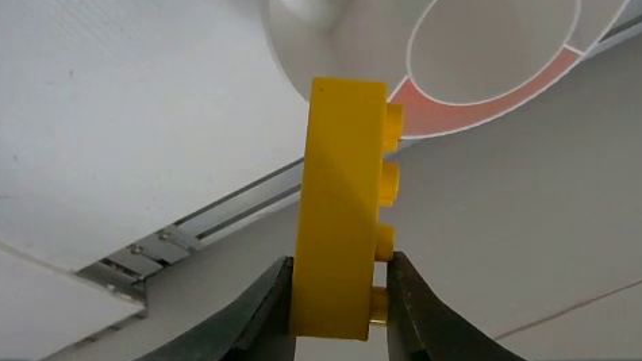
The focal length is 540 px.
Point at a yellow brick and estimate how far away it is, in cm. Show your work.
Location: (342, 211)
Opposite edges: (336, 338), (360, 79)
Size in pixels = sqrt((360 - 336)**2 + (338 - 79)**2) = 260 px
True size ~ 6.3 cm
Distance = focal length * true size / size in pixels = 540 * 6.3 / 260 = 13.1 cm
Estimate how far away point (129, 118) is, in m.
0.320
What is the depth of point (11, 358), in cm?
49.6
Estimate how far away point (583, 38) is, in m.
0.232
